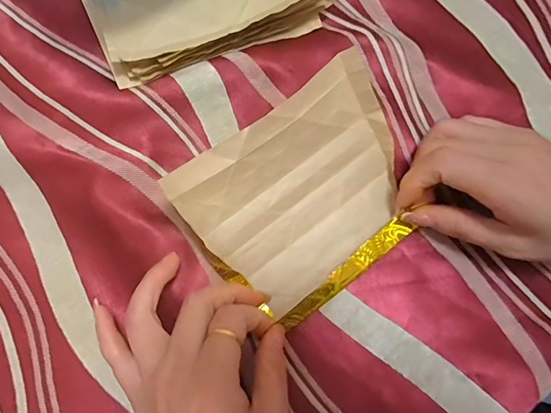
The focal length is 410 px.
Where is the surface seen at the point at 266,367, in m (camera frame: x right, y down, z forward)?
(-0.006, 0.083, 0.213)

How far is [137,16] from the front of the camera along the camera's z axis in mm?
261

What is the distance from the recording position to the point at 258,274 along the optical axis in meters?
0.253

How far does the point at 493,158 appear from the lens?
233mm

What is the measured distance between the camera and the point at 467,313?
27.2cm

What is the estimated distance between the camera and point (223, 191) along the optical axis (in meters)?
0.234

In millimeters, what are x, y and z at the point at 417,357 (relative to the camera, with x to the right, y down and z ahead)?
(83, 90, 258)

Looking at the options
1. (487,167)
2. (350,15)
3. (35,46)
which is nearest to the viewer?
(487,167)

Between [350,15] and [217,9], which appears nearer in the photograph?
[217,9]

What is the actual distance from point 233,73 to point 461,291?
0.202m

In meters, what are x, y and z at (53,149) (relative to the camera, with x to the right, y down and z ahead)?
(-0.143, -0.037, 0.247)

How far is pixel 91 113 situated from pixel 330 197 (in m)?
0.165

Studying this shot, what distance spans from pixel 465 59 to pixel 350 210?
141 mm

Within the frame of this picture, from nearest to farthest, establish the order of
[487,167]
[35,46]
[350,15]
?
[487,167] → [35,46] → [350,15]

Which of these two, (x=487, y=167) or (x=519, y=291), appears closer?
(x=487, y=167)

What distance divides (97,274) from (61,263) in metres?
0.024

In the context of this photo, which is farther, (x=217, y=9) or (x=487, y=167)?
(x=217, y=9)

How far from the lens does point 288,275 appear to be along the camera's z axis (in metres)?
0.259

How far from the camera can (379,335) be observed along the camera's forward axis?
0.257 meters

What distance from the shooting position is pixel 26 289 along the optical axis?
0.238 m

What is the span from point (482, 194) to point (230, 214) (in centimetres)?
13.6

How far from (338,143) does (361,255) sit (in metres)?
0.070

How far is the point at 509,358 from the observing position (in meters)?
0.266
